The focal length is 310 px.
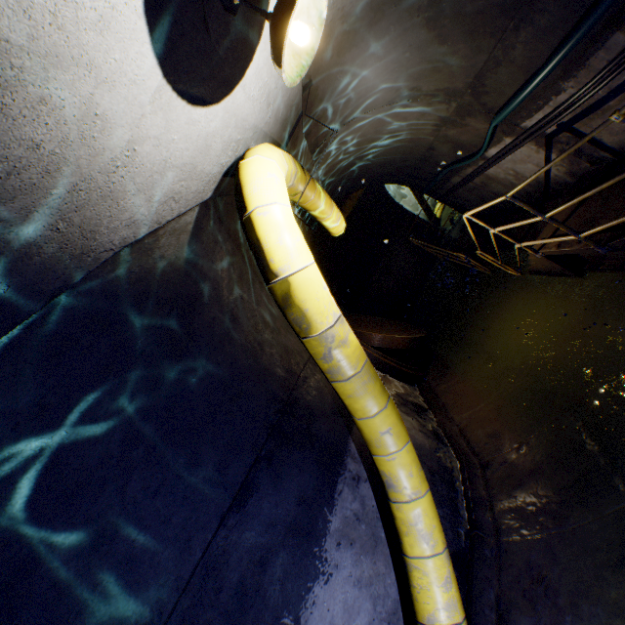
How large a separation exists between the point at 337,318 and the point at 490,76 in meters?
3.96

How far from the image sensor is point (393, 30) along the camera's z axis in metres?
3.35

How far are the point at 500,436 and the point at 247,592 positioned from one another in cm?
379

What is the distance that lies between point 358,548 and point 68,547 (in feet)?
7.96

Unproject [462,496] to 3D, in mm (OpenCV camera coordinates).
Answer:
(1867, 2293, 3893)

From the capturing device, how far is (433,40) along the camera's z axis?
353cm

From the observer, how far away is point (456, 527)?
3.50 meters

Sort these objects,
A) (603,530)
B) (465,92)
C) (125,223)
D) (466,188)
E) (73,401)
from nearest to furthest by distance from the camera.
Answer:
(125,223)
(73,401)
(603,530)
(465,92)
(466,188)

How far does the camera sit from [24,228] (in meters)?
1.40

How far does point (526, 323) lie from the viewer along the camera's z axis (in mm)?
5832

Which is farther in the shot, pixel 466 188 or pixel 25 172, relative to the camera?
pixel 466 188

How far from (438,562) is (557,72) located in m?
5.17

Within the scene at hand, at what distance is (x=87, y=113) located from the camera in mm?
1385

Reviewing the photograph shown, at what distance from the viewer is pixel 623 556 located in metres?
2.66

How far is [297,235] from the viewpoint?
7.67 feet

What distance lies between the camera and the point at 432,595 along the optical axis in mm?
2596

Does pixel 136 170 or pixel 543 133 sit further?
pixel 543 133

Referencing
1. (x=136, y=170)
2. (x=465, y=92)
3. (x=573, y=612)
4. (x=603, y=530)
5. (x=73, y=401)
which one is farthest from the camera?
(x=465, y=92)

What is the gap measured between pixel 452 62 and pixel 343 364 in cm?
404

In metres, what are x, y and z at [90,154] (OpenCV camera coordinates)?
(-1.07, -0.76, 1.50)

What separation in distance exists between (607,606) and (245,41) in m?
5.11

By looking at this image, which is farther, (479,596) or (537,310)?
(537,310)

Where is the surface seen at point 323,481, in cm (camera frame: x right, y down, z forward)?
(12, 179, 330)
